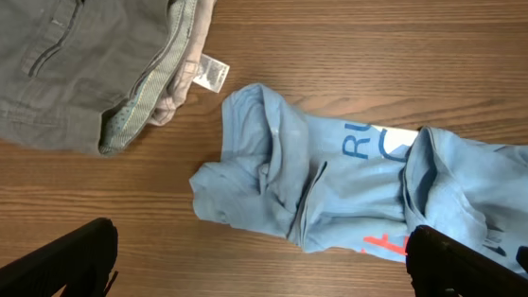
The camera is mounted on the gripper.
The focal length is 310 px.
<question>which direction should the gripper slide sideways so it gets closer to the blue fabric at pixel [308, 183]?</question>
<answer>right</answer>
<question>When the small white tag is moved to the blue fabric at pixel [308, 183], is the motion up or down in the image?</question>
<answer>down</answer>
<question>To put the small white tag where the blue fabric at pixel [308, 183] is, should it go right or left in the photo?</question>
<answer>right</answer>
